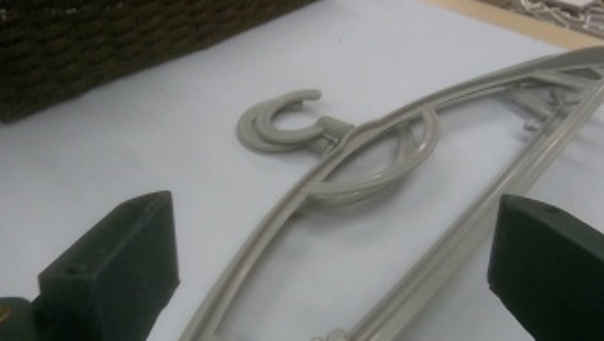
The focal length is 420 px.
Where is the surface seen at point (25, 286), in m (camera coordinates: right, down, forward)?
(-0.152, 0.064, 0.222)

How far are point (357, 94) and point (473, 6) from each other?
26.8 cm

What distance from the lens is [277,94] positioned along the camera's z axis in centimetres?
35.3

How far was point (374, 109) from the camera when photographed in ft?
1.098

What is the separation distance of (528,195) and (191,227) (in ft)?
0.701

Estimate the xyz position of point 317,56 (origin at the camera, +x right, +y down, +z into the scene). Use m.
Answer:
(0.015, -0.108, 0.398)

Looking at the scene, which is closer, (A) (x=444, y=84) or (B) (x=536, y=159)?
(B) (x=536, y=159)

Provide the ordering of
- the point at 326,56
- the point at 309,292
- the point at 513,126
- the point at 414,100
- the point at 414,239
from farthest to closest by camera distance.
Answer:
1. the point at 326,56
2. the point at 414,100
3. the point at 513,126
4. the point at 414,239
5. the point at 309,292

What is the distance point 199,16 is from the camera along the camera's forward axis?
39.2cm

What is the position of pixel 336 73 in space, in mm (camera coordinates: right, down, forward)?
(31, -87, 375)

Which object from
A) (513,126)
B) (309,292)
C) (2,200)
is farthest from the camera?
(513,126)

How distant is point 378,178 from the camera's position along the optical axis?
0.257m

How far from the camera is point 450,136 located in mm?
310

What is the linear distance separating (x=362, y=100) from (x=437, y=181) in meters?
0.103

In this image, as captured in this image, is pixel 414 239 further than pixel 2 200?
No

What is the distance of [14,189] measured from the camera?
275mm

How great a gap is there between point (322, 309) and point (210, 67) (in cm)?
25.8

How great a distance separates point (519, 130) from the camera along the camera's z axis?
31.3 centimetres

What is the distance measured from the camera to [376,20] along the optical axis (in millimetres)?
452

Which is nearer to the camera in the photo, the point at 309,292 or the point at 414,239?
the point at 309,292

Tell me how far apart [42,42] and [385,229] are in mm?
288

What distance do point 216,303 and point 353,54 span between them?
0.280 m

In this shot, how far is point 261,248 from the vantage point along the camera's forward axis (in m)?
0.231
